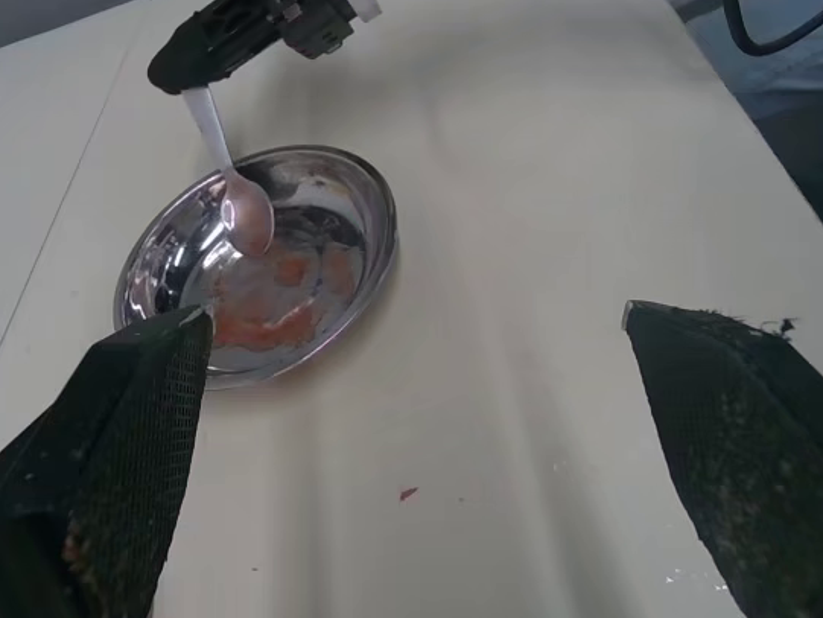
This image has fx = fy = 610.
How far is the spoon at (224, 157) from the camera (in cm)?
31.7
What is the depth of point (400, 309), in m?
0.259
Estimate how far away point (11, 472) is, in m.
0.059
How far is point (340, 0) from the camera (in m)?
0.265
